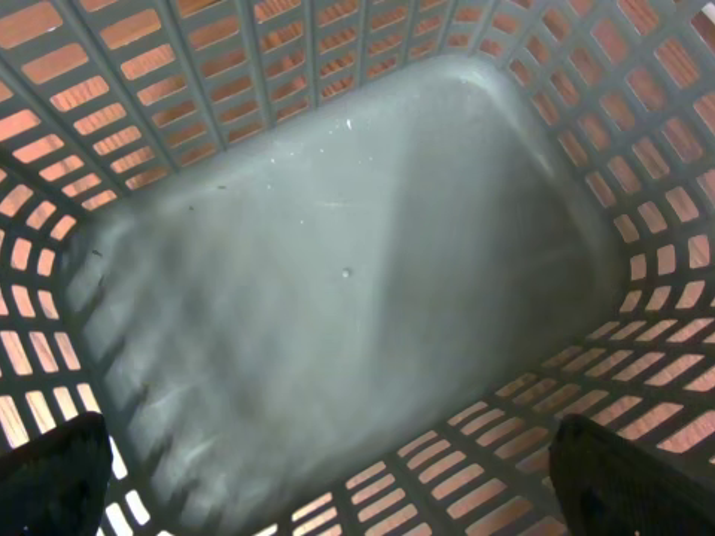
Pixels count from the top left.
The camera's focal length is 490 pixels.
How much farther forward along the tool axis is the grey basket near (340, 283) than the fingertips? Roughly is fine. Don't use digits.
Two hundred twenty-four millimetres.
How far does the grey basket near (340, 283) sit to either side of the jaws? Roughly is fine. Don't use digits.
Right by nine millimetres.
